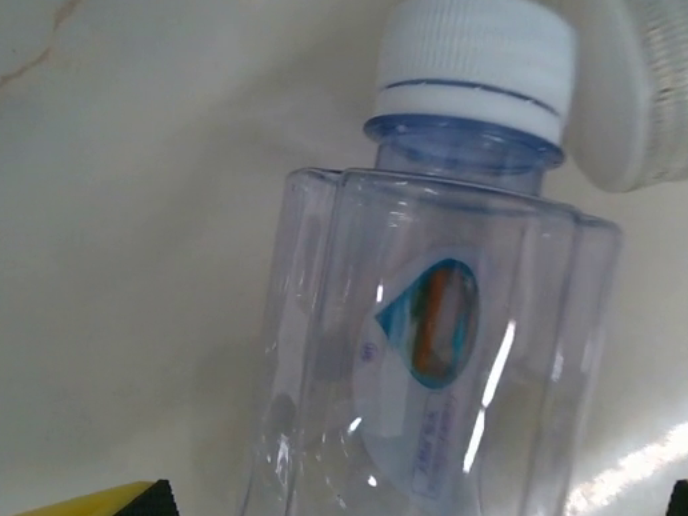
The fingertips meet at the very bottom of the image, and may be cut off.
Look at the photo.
How far are you from the ridged white cap at pixel (476, 55)? Measure from the fingertips. Answer in millimeters. Reply in plain English.
Answer: It measures 74 mm.
How far must I push the gripper forward so the fingertips line up with the bottle at pixel (423, 408)? Answer in millimeters. Reply in plain English.
Answer: Around 27 mm forward.
Vertically, in the gripper's view, how far is the bottle at pixel (423, 408) from the jaws' center line? Answer in millimeters. Reply in plain English.
Answer: Go 2 mm up.
